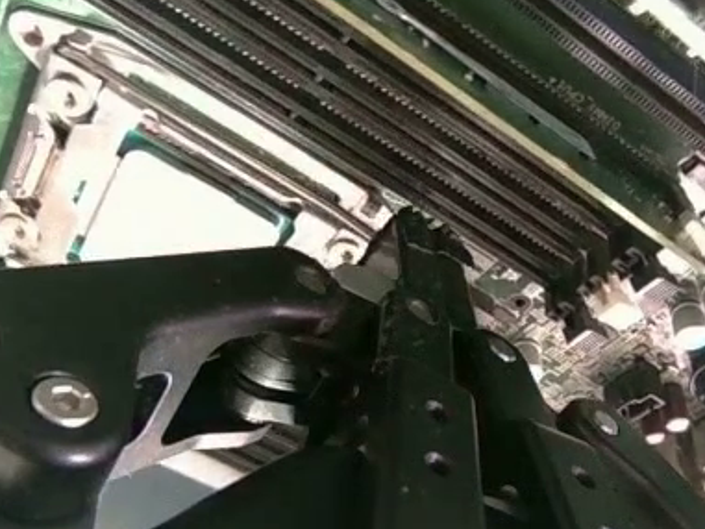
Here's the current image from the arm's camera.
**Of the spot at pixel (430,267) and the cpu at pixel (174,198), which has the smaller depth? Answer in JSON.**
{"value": "spot at pixel (430,267)"}

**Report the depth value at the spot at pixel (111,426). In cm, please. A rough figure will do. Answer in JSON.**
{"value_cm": 7}

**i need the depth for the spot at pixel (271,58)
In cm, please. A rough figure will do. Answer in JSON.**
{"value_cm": 15}

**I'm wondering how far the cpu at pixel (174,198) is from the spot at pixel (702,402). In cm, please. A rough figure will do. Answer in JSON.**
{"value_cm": 14}

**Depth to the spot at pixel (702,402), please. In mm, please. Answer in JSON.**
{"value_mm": 177}

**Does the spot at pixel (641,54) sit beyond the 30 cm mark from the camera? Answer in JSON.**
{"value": false}

